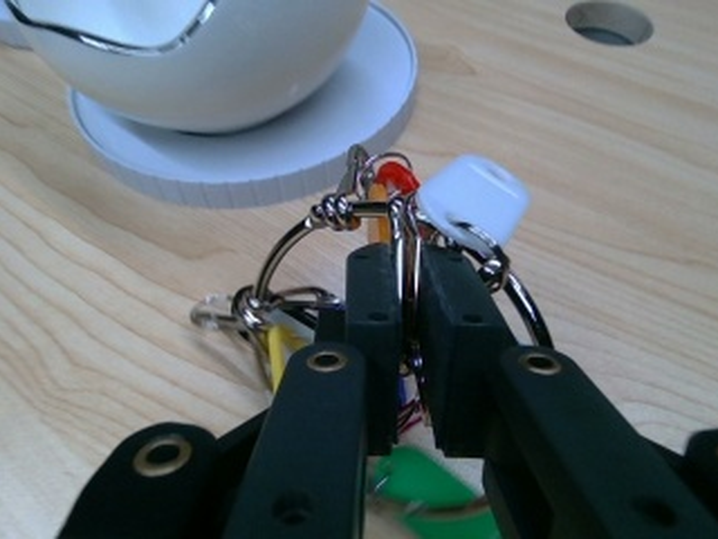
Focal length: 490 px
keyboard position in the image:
no keyboard visible
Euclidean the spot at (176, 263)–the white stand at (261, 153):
57 mm
